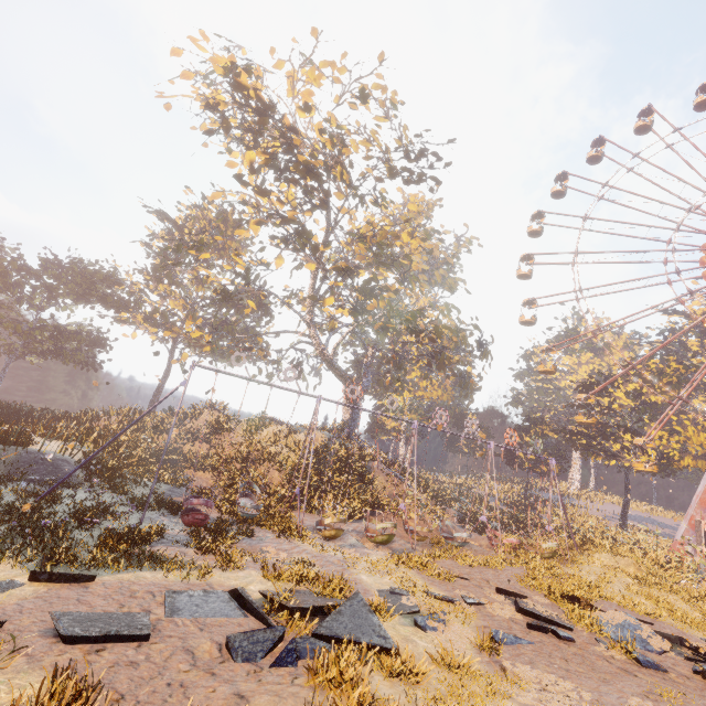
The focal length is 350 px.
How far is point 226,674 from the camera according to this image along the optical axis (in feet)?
19.4

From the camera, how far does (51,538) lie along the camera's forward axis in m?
9.14

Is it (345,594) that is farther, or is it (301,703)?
(345,594)

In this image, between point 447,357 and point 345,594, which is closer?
point 345,594

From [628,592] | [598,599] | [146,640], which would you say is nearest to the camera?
[146,640]

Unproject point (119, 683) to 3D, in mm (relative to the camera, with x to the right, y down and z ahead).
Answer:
(-3480, 4928, 5266)

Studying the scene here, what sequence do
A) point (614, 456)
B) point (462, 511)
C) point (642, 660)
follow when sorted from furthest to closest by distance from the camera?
point (614, 456) → point (462, 511) → point (642, 660)

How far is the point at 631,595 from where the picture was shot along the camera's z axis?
674 inches

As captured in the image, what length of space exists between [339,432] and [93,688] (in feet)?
88.8

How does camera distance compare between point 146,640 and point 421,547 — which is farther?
point 421,547

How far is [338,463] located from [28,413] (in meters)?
24.1

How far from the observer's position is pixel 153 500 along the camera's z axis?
15234 millimetres

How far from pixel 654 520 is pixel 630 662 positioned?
5694cm

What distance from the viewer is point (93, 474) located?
17078 millimetres

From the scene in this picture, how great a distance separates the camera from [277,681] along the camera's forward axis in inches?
228

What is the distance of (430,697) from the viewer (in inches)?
245

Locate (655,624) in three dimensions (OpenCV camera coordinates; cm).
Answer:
(1144, 1027, 1334)

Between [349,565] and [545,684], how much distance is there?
6770 mm

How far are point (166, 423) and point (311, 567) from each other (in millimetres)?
20913

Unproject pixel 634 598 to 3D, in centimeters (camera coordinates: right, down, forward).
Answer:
(1243, 1083, 1557)

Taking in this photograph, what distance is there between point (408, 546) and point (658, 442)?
36.0 meters

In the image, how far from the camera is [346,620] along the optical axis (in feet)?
26.1

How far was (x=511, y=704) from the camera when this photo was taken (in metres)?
6.23
